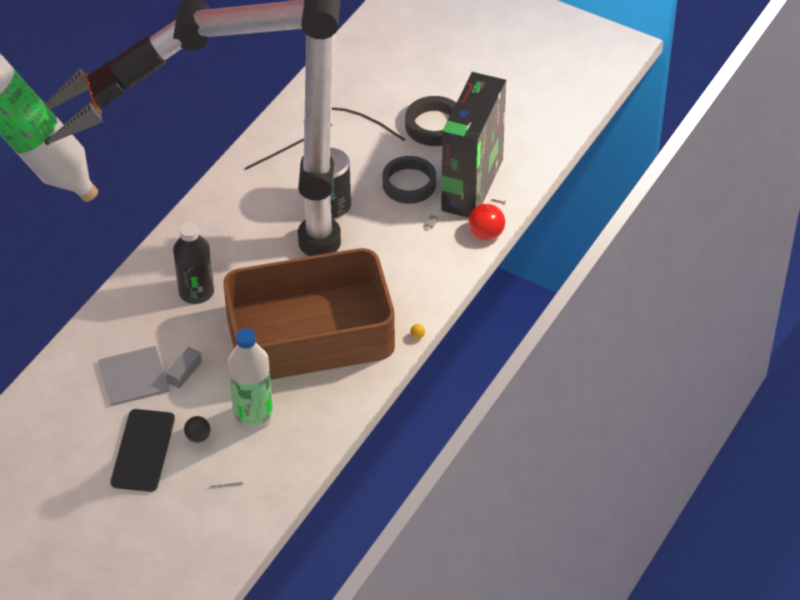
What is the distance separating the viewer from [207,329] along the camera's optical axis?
3.475 metres

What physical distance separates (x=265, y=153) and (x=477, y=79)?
42.5 cm

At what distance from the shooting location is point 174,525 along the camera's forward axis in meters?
3.215

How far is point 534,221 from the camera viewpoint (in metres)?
4.497

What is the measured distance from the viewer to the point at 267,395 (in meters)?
3.287

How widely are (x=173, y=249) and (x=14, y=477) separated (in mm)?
462

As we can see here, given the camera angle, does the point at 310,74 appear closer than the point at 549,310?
No

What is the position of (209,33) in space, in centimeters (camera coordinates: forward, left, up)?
(334.1, 30.5, 42.6)

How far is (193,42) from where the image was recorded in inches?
132.54

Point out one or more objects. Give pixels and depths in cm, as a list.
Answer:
- bottle [250,383]: 324.3 cm

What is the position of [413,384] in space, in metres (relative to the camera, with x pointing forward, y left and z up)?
(4.453, -0.029, -0.181)

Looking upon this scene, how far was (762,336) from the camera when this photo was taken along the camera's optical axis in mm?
4248

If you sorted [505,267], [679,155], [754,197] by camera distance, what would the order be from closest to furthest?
1. [679,155]
2. [754,197]
3. [505,267]

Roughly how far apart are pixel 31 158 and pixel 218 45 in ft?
5.961

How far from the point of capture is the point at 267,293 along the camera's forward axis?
11.486ft

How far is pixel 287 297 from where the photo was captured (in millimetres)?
3516

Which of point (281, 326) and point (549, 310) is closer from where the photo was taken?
point (549, 310)

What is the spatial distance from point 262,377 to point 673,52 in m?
2.215
